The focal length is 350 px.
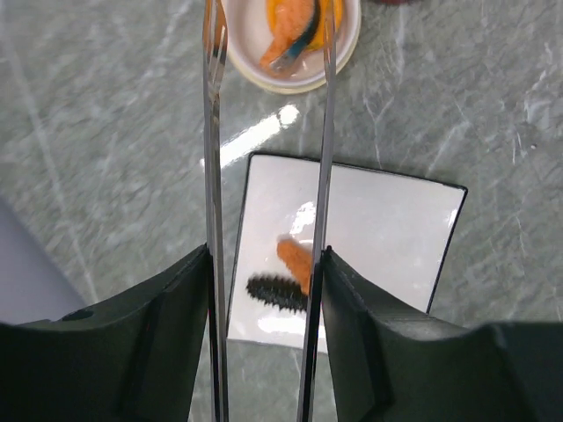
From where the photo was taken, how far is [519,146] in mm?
336

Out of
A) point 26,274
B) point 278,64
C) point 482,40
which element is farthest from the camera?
point 26,274

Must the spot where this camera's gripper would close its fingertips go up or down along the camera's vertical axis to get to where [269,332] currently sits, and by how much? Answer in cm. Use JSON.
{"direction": "down", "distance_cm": 11.7}

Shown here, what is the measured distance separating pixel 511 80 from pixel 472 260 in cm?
18.4

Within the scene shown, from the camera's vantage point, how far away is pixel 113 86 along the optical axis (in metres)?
0.352

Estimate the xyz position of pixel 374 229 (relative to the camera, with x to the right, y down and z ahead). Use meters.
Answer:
(0.098, 0.017, 0.358)

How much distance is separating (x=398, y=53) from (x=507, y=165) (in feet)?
0.514

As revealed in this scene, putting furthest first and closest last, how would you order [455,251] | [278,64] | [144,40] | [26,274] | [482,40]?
[26,274], [455,251], [144,40], [482,40], [278,64]

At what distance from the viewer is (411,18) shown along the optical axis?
1.036 ft

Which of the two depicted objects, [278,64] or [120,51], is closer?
[278,64]

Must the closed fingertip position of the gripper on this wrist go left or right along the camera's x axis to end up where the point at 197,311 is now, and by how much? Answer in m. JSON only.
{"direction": "left", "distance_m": 0.023}

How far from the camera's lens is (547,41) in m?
0.312

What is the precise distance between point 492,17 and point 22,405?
0.405 meters

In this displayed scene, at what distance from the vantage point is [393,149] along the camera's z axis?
346mm

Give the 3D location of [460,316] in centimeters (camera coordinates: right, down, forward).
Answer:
(20.4, 11.7, 38.7)

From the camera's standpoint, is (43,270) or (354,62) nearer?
(354,62)

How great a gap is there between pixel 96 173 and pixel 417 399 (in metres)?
0.400

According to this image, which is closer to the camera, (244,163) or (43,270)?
(244,163)

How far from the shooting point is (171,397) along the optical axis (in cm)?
9.5

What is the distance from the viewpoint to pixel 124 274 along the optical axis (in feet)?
1.331

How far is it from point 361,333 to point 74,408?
54 mm

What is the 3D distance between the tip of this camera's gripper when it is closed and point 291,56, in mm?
201

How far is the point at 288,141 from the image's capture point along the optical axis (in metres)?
0.352

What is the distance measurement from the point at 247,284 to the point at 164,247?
10.7 centimetres

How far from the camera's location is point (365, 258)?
36.7cm

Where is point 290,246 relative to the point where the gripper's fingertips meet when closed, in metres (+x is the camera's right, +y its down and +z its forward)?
(0.017, 0.017, 0.209)

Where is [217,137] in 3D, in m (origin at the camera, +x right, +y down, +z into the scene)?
(-0.065, -0.078, 0.356)
